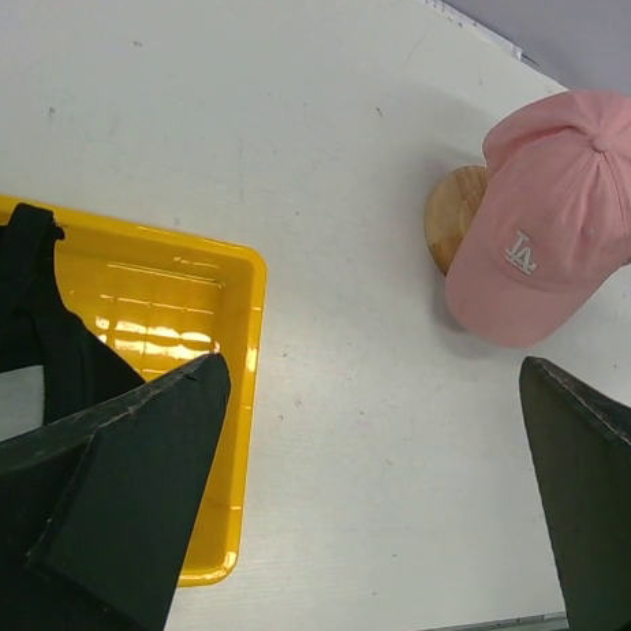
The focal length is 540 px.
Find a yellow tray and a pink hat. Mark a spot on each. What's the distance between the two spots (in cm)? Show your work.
Yellow tray: at (170, 297), depth ≈ 44.4 cm
Pink hat: at (582, 163), depth ≈ 42.8 cm
Difference in the image plane ≈ 35.3 cm
Depth difference = 44.4 − 42.8 = 1.6 cm
Distance = √(difference in the image plane² + depth difference²) = √(35.3² + 1.6²) = 35.3 cm
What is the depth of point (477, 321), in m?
0.554
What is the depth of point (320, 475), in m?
0.488
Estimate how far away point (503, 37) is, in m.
0.742
